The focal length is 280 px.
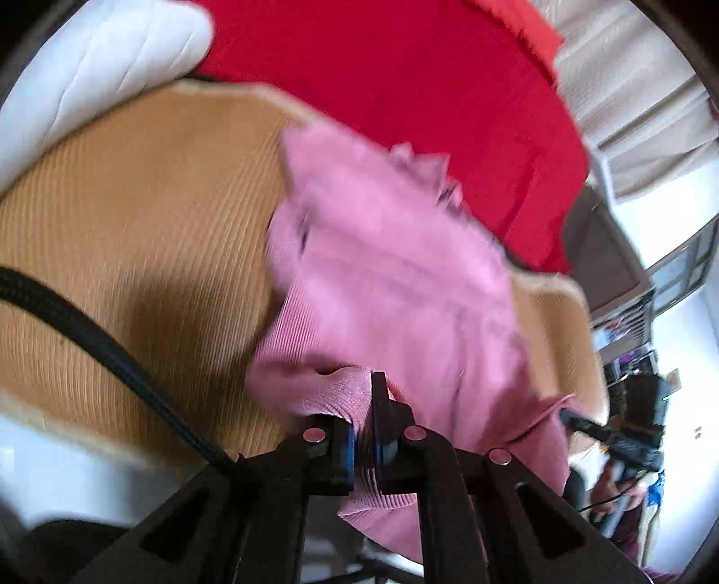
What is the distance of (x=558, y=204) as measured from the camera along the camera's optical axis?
670 mm

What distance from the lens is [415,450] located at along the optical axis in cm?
7.2

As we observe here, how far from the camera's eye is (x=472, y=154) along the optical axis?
0.527 m

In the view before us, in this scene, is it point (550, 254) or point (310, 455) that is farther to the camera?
point (550, 254)

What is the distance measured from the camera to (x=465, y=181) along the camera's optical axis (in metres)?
0.553

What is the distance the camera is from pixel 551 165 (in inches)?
23.53

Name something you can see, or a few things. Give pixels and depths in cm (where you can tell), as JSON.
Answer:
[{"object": "black cable", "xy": [113, 355]}, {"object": "pink corduroy shirt", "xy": [396, 279]}, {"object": "beige curtain", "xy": [638, 90]}, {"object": "red blanket", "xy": [405, 72], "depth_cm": 40.6}, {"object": "woven straw mat", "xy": [135, 216]}]

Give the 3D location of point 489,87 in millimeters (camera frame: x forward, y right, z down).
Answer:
(449, 318, -533)

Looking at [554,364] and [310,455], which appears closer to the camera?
[310,455]

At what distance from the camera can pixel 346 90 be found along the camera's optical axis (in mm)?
392

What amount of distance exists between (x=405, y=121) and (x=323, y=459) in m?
0.578

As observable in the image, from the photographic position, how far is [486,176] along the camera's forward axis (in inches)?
22.10

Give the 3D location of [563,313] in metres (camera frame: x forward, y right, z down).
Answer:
(0.651, 0.608, 0.019)

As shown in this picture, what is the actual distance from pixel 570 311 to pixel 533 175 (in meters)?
0.419

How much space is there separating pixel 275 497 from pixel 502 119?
784 mm

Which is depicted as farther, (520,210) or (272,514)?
(520,210)

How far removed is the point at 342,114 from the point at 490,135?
0.368 metres

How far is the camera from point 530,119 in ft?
1.674
